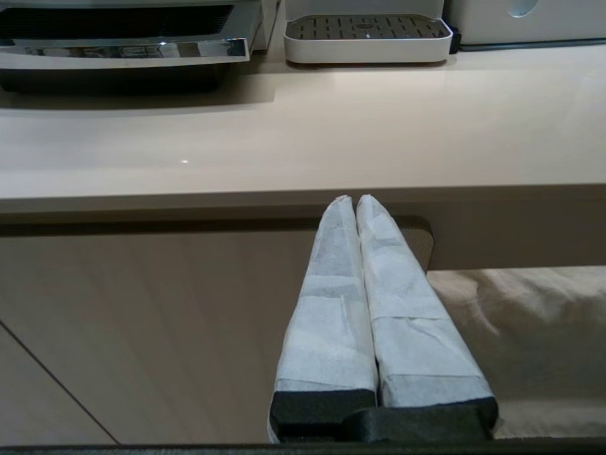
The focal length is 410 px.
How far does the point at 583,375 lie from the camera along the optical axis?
65.1cm

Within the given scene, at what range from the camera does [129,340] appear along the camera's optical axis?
16.95 inches

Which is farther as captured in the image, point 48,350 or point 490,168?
point 48,350

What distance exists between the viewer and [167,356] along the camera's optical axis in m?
0.45

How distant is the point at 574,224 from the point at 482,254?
76 millimetres

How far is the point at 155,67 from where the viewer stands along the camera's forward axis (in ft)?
1.35

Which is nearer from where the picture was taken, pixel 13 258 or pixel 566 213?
pixel 566 213

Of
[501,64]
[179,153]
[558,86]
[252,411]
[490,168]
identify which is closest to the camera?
[490,168]

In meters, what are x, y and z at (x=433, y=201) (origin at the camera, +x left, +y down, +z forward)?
(-0.100, -0.020, 0.307)

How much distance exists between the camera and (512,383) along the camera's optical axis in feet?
2.16

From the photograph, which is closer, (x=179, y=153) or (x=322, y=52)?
(x=179, y=153)

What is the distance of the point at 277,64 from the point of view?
1.569 feet

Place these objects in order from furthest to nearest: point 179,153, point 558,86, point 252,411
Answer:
point 252,411, point 558,86, point 179,153

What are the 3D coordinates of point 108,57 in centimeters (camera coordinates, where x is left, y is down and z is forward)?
(17.3, -15.3, 37.4)

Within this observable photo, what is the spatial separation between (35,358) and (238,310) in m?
0.26

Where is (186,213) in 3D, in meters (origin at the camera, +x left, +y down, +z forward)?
(0.090, -0.011, 0.324)

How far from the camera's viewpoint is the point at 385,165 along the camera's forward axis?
32.1 centimetres

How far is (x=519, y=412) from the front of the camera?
2.130 ft

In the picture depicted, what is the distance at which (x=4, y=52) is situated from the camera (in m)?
0.38

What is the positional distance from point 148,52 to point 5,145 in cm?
14.9

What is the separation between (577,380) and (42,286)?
775 mm

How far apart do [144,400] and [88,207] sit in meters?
0.32

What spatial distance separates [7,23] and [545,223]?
21.76 inches
